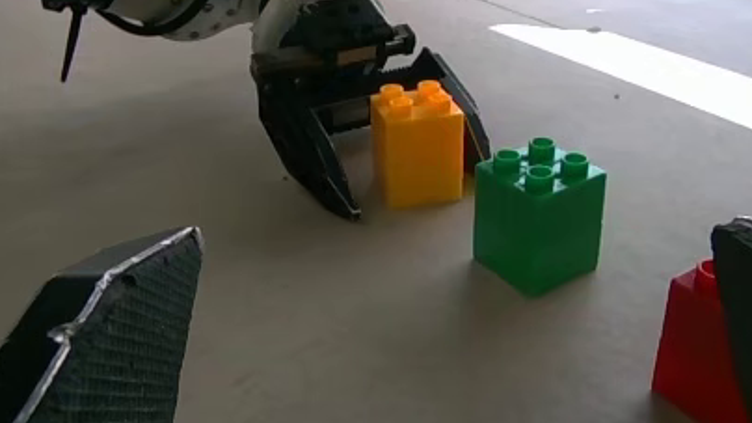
Could you tell me whether the green cube at [542, 194] would fit into a gap 10 cm wide? Answer yes or no.
Yes
Of the green cube at [542, 194] and the red cube at [695, 369], which is a longer way from the camera?
It's the green cube.
